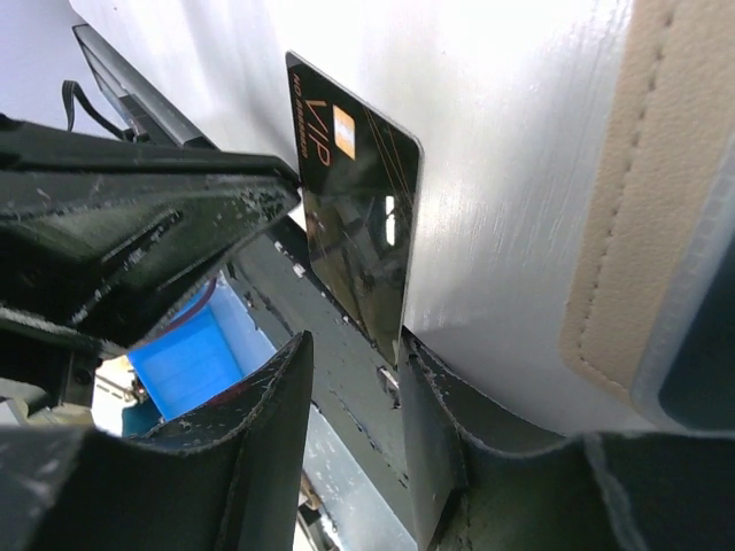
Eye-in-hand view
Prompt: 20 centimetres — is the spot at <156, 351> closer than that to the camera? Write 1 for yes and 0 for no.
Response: 0

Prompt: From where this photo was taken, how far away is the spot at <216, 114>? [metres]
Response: ~0.193 metres

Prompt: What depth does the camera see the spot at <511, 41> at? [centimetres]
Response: ~6.0 centimetres

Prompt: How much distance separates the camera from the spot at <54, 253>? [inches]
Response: ~5.1 inches

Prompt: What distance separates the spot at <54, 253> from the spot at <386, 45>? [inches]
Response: ~4.4 inches

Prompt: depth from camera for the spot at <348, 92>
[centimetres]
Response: ~9.9 centimetres

